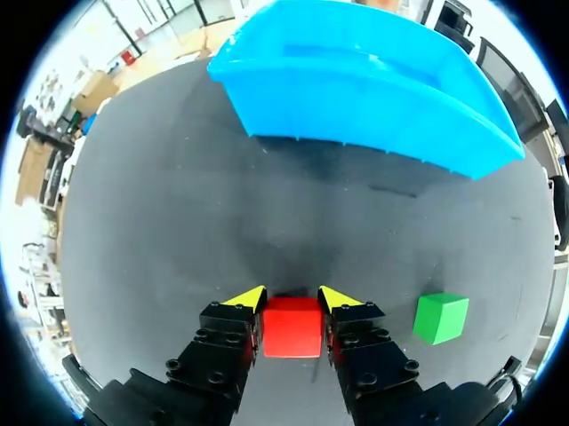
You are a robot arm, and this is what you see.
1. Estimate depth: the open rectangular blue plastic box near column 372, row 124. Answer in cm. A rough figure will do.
It's about 10 centimetres away.
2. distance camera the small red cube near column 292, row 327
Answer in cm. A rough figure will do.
Roughly 8 centimetres.
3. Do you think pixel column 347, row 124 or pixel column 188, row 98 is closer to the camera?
Pixel column 347, row 124 is closer to the camera.
